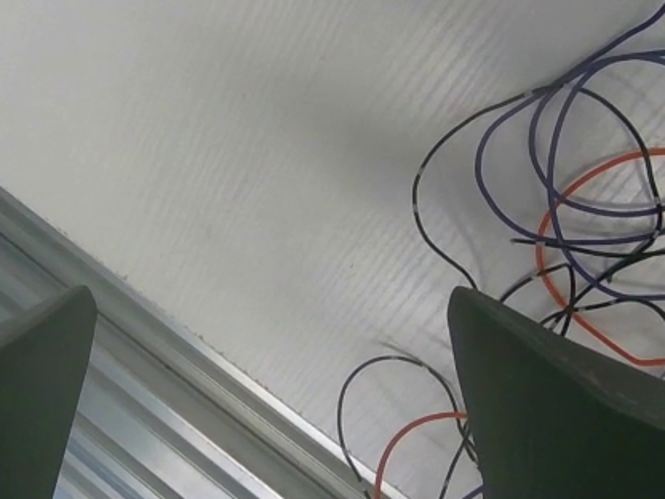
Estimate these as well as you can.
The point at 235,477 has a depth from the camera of 11.7 in.
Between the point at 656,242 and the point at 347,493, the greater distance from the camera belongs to the point at 347,493.
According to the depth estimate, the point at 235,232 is 10.5 in from the camera.
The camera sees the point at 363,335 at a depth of 10.3 in.
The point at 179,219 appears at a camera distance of 10.7 in.
